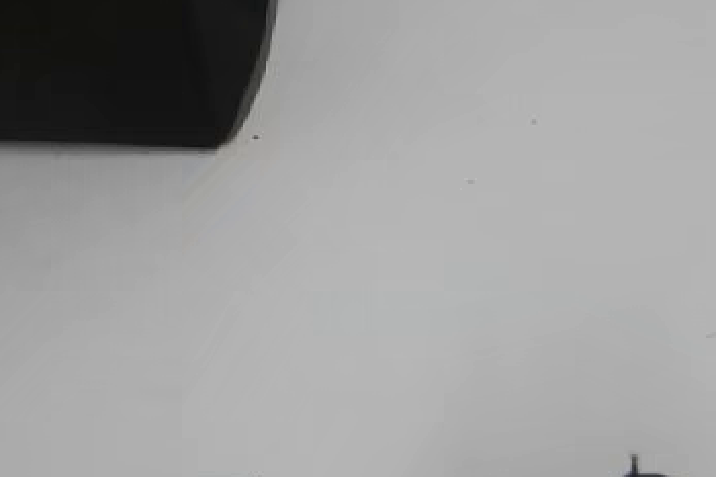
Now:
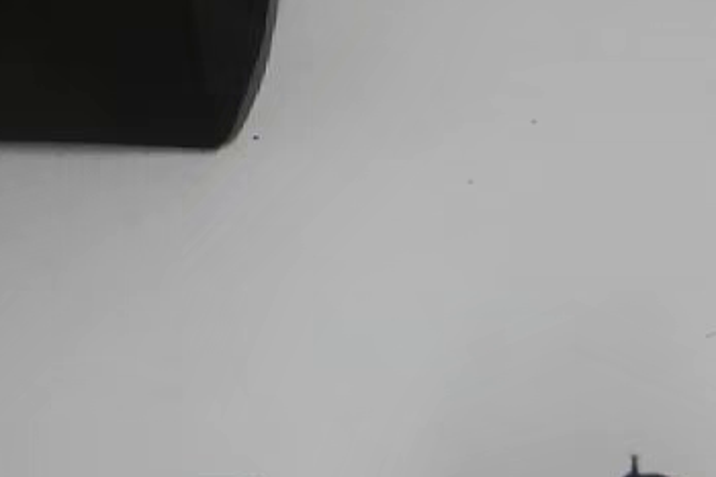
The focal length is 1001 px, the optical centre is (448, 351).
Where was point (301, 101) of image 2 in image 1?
[300, 101]
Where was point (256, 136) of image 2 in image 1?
[256, 135]
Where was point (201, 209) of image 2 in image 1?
[200, 209]
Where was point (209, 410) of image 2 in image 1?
[207, 410]
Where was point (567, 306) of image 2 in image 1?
[566, 306]
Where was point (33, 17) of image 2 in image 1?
[32, 16]
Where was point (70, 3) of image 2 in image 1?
[69, 2]
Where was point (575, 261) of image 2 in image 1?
[575, 261]
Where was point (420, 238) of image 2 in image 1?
[419, 238]
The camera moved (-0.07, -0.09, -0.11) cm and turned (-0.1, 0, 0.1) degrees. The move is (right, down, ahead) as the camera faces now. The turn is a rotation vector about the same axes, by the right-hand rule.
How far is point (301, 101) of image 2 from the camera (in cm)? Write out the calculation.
Same point in image 1: (300, 101)
Lens distortion: small
With the camera's turn undone = (300, 101) rotated by (0.1, 0, -0.1) degrees = (299, 99)
Disparity in x = 299 - 301 = -2 px, too small to triangulate
Depth ≈ 44.6 cm
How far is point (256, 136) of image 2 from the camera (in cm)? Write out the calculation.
Same point in image 1: (256, 135)
Lens distortion: small
With the camera's turn undone = (256, 135) rotated by (0.1, 0, -0.1) degrees = (256, 134)
Disparity in y = 134 - 136 = -2 px, too small to triangulate
Depth ≈ 43.5 cm
